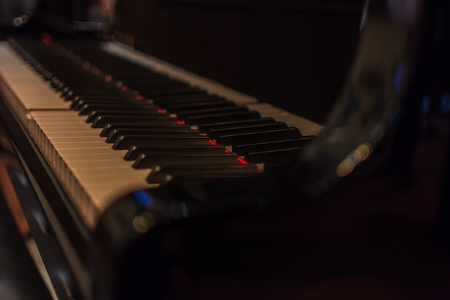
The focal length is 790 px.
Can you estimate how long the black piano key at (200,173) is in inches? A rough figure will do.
3

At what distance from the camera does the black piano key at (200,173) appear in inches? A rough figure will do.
24

